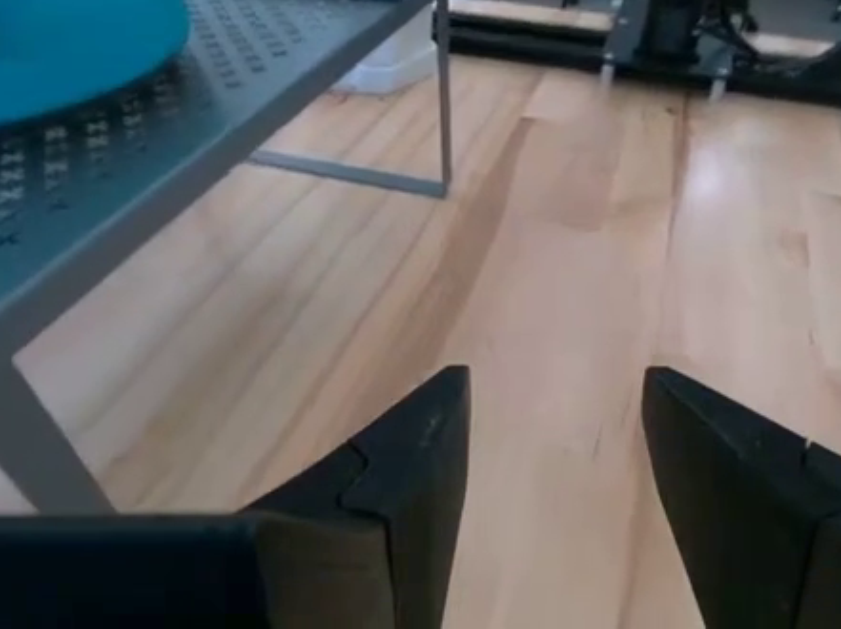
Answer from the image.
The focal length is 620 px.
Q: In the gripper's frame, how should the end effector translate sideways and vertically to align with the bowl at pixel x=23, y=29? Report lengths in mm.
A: Move the gripper 134 mm left and 65 mm up.
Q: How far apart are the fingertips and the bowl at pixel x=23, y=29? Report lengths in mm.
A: The bowl at pixel x=23, y=29 is 166 mm away.
